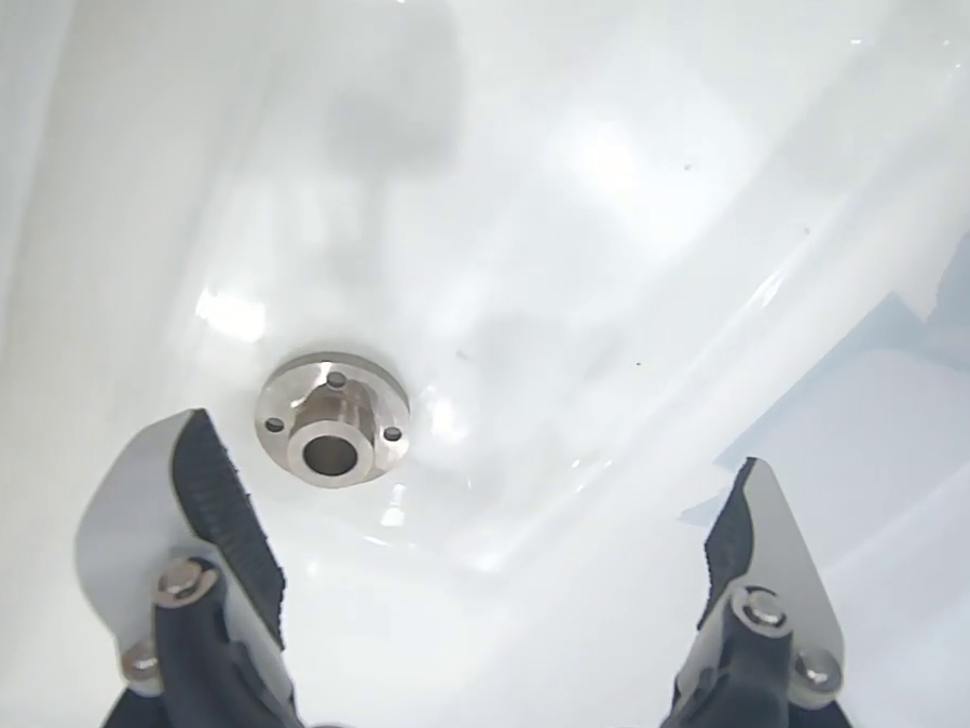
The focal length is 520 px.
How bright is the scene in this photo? Very bright, with glare spots
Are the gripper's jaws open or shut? Wide open
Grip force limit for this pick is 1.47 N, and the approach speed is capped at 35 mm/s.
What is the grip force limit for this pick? 1.47 N
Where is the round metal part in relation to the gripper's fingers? It lies on the white surface just beyond the tip of the left finger.
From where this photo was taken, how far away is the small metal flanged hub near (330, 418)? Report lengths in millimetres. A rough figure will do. 170
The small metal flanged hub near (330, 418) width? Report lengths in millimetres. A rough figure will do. 55
